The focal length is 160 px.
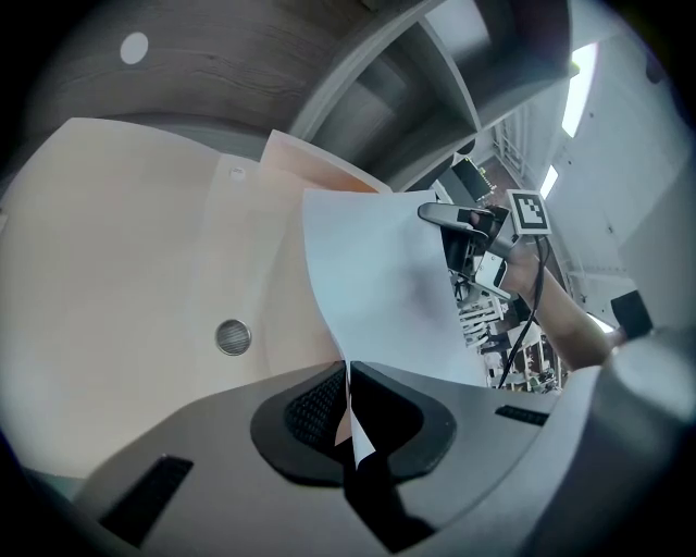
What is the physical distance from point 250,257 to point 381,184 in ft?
0.851

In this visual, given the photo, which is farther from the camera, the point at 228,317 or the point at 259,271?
the point at 259,271

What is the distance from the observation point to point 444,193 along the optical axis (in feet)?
6.226

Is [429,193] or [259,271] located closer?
[259,271]

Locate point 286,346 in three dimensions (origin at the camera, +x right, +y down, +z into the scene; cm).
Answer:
(-5.3, 5.8, 13.8)

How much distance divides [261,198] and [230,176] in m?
0.051

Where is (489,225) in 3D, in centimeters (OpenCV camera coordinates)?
(19.2, -7.4, 17.2)

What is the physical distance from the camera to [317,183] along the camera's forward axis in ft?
0.784

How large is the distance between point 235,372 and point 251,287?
2.86 inches

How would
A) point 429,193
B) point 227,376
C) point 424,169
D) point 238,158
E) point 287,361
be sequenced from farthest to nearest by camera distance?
1. point 424,169
2. point 429,193
3. point 238,158
4. point 287,361
5. point 227,376

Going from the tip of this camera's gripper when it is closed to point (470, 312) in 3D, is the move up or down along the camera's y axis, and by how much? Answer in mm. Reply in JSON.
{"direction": "down", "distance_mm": 434}

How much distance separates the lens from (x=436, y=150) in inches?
10.68

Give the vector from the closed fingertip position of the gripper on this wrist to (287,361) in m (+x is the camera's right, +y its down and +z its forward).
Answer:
(-0.059, 0.018, 0.023)

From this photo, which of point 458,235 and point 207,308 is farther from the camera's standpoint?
point 458,235

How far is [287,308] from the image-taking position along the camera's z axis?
151mm

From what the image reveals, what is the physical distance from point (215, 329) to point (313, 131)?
10.07 inches

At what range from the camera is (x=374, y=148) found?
0.349 meters

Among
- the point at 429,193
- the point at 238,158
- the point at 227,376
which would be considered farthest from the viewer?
the point at 429,193

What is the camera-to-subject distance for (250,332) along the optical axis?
0.123 metres

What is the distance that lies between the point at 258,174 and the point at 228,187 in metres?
0.050

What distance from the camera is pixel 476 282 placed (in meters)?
0.191

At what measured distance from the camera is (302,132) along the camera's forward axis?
17.7cm

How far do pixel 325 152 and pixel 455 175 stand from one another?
8.323 feet

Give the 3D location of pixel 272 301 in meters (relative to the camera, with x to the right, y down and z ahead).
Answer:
(-0.067, 0.019, 0.144)

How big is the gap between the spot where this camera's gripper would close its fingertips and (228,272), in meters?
0.128

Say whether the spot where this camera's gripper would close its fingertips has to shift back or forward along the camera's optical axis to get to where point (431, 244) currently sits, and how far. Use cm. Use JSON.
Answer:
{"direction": "forward", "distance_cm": 10.3}

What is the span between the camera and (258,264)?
0.147 metres
